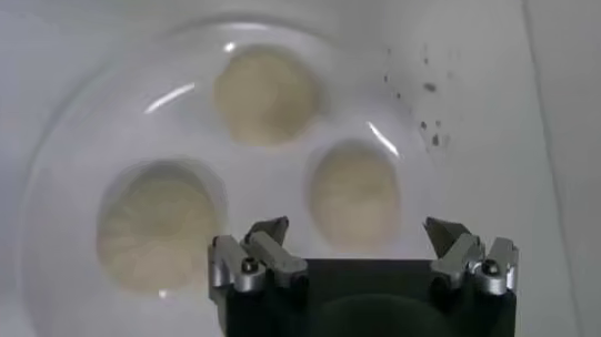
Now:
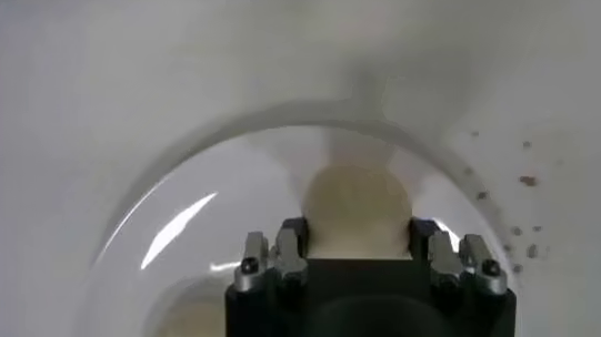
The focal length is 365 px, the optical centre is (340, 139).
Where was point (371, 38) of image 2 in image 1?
out of view
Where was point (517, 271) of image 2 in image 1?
[426, 159]
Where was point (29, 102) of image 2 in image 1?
out of view
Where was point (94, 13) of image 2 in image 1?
out of view
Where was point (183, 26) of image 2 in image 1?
out of view
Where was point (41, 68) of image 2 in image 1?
out of view
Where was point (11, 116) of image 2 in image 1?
out of view
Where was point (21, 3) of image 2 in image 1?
out of view
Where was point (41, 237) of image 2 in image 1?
out of view
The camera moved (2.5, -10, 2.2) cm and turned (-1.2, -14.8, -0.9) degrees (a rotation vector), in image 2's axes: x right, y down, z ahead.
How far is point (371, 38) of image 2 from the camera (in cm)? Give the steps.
In image 1: out of view, so can't triangulate
Depth by eye ~ 32.1 cm
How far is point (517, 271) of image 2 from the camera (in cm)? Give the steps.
In image 1: (426, 159)
Lens distortion: small
Without the rotation = (426, 159) rotated by (1.2, 14.8, 0.9) degrees = (534, 155)
Shift in y = 155 - 271 = -116 px
Pixels from centre = 155 - 139 = 16 px
Depth = (focal length * move down - pixels from centre * move ahead) / shift = (365 * (-10) - 16 * 2.2) / (-116) = (-3650 - 35.2) / (-116) = -3685.2 / (-116) = 31.8 cm
